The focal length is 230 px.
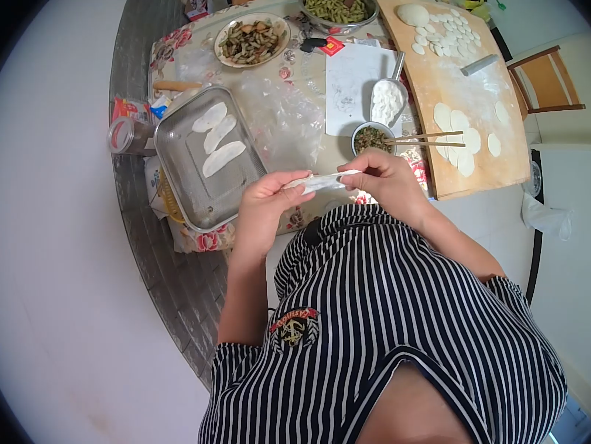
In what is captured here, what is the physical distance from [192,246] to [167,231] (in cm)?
9.5

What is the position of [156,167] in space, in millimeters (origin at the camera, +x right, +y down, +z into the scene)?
(-370, -145, 506)

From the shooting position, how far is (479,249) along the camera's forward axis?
27.0cm

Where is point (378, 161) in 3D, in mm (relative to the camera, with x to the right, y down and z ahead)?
(102, -76, 264)

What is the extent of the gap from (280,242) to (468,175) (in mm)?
598

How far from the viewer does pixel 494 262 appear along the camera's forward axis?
261mm

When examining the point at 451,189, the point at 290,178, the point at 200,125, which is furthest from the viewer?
the point at 451,189

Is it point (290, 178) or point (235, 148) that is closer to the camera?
point (290, 178)

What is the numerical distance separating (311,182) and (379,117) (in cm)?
37.7

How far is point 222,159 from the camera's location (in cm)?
48.2

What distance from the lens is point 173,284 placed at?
0.567 m

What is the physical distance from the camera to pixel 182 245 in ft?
2.016

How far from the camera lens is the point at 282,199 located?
0.303m

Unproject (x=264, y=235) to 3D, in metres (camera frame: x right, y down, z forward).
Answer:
(-0.041, 0.018, 0.305)

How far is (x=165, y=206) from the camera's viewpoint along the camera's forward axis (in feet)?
1.661

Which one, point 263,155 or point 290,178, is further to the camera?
point 263,155

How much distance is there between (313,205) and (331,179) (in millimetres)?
281

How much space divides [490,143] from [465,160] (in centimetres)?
14.7

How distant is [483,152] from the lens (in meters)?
0.504

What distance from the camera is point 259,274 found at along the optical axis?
321 millimetres

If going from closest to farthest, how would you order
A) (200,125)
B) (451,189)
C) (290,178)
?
(290,178) < (200,125) < (451,189)

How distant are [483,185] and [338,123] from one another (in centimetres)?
50.6

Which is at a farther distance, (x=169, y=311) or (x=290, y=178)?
(x=169, y=311)
